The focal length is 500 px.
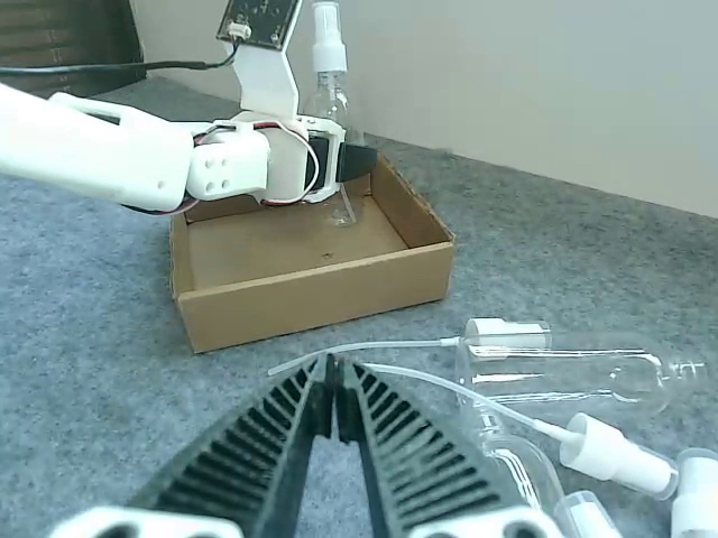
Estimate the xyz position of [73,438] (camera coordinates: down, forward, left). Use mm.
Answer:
(79, 236, 139)

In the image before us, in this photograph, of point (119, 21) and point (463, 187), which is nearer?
point (463, 187)

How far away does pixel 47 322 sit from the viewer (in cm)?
30.1

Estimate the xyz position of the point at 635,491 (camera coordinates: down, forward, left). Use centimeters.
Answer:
(9.4, 21.4, -11.1)

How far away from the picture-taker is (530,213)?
39.8cm

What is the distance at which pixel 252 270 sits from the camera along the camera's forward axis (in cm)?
33.9

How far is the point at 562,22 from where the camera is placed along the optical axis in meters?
0.386

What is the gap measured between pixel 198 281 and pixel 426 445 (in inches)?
10.48

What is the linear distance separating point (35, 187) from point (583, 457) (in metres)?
0.468

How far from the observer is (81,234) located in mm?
379

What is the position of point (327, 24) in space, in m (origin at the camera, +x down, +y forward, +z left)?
(-0.149, 0.307, 0.027)

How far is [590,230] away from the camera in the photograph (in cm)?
37.8

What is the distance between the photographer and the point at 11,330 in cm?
29.5

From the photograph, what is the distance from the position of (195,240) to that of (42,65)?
41.5 cm

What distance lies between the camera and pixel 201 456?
0.089m

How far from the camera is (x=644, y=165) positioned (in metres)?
0.402

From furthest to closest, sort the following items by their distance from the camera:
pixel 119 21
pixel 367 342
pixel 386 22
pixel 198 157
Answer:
pixel 119 21 → pixel 386 22 → pixel 367 342 → pixel 198 157

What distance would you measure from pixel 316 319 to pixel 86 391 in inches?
4.82

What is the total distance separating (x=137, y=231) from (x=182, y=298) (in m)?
0.159

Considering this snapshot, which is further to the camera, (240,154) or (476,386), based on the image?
(476,386)

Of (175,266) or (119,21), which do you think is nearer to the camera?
(175,266)

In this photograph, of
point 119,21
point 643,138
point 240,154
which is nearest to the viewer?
point 240,154

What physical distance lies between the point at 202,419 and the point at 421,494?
188 millimetres
